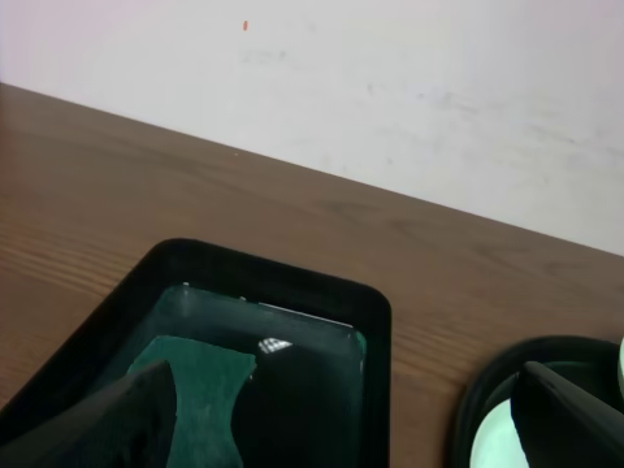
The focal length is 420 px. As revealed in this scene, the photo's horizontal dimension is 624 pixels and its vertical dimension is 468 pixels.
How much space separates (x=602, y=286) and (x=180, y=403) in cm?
51.6

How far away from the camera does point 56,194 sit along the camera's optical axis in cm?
43.5

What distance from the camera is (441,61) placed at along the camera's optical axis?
1.685ft

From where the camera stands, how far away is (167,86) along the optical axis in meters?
0.593

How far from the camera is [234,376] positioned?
0.260 m

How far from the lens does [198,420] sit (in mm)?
231

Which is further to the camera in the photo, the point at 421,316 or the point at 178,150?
the point at 178,150

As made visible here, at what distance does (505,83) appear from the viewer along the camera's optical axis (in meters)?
0.512

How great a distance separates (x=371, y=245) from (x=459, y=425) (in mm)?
235

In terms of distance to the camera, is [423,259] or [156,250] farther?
[423,259]

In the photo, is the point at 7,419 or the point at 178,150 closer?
the point at 7,419

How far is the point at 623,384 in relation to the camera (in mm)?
322

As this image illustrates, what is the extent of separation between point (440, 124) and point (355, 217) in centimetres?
17.5

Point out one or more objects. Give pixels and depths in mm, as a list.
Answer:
- sponge (199, 397): 242 mm

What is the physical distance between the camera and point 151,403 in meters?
0.087

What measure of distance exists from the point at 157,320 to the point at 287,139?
1.154 ft

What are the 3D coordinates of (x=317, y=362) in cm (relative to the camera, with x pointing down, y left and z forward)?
(9.5, -0.5, 31.5)

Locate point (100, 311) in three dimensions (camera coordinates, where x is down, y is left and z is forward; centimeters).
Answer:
(5.0, 13.5, 28.1)
